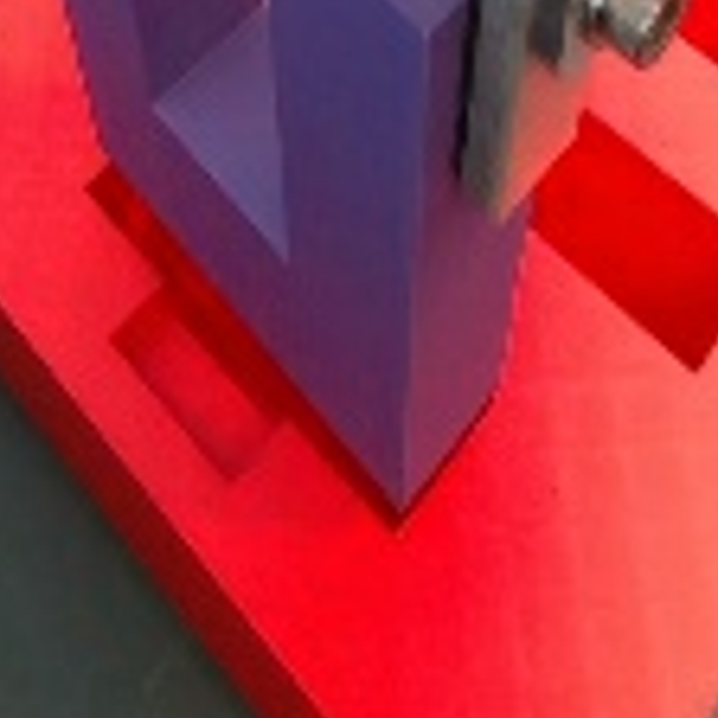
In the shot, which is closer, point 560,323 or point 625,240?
point 560,323

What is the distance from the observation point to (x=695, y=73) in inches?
10.38

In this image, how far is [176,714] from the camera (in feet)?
0.816

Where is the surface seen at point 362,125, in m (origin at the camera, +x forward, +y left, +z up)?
(0.138, 0.000, 0.024)

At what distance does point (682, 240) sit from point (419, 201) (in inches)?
5.63

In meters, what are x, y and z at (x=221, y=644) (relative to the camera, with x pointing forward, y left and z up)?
(0.236, 0.032, -0.049)

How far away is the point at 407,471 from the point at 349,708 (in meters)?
0.036

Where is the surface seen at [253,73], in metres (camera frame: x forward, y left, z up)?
(0.203, 0.022, 0.044)

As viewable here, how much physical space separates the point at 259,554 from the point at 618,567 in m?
0.073

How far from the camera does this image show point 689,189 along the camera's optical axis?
9.75 inches

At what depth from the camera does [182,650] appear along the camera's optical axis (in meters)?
0.255

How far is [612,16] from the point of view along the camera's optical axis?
11.3cm

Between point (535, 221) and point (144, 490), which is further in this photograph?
point (535, 221)

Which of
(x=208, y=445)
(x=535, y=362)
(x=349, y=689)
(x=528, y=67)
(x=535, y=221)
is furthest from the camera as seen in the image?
(x=535, y=221)

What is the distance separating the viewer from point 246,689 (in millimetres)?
241

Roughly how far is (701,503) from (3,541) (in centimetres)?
17.5

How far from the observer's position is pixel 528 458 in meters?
0.218

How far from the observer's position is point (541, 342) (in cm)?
23.0

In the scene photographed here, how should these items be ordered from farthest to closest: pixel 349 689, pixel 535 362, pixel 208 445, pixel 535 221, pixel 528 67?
pixel 535 221
pixel 208 445
pixel 535 362
pixel 349 689
pixel 528 67

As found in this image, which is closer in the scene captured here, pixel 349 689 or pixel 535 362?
pixel 349 689

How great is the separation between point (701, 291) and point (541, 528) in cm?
8.4

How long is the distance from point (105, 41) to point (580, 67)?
0.361 feet

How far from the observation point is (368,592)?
0.674 ft
